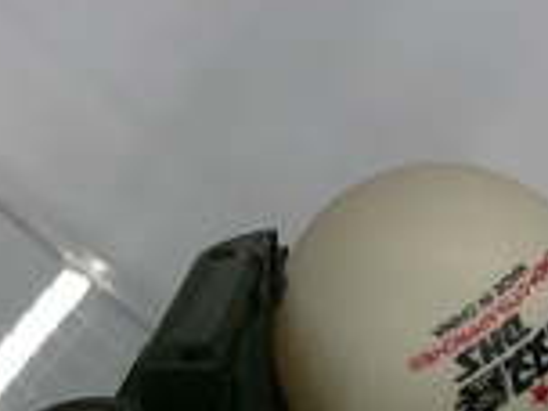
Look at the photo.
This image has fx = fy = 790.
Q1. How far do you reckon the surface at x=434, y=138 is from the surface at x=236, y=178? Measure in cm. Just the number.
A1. 7.1

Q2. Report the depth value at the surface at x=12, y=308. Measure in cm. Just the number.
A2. 28.1

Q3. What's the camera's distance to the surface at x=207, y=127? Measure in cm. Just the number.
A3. 28.4

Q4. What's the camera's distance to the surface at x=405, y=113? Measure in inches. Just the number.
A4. 10.9

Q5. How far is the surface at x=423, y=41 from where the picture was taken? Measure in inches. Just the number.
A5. 11.0

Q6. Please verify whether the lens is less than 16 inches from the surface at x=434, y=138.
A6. yes

